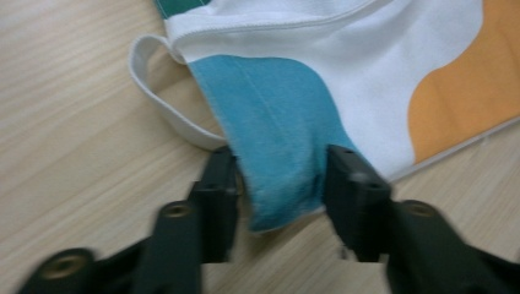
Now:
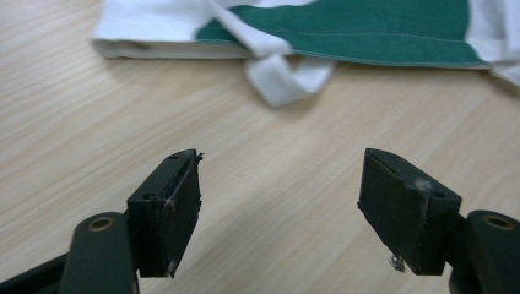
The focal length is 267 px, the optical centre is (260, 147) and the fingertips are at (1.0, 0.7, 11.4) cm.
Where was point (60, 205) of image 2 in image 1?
[56, 241]
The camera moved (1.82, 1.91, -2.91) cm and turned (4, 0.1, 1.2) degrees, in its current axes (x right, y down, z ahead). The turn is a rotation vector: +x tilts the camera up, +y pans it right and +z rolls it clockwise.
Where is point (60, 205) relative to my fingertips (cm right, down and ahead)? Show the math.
In image 1: (56, 241)
Lens distortion: small
With the camera's turn undone = (56, 241) rotated by (-4, -0.1, -1.2) degrees = (52, 267)
Disparity in y = 267 - 205 = 62 px
Pixels from centre = 267 - 147 = 120 px
Depth = (focal length * move down - pixels from centre * move ahead) / disparity = (267 * 1.91 - 120 * (-2.91)) / 62 = (509.97 - (-349.2)) / 62 = 859.17 / 62 = 13.9 cm
Right of the camera = (x - centre x) * depth / focal length = (60 - 260) * 13.9 / 267 = -10.4 cm
Down from the camera = (y - centre y) * depth / focal length = (205 - 147) * 13.9 / 267 = 3.0 cm
From the fingertips = (right, down, depth) - fingertips = (-10.4, 3.0, 13.9) - (1.0, 0.7, 11.4) = (-11.4, 2.3, 2.5) cm
Would closing now pinch that exact spot? no
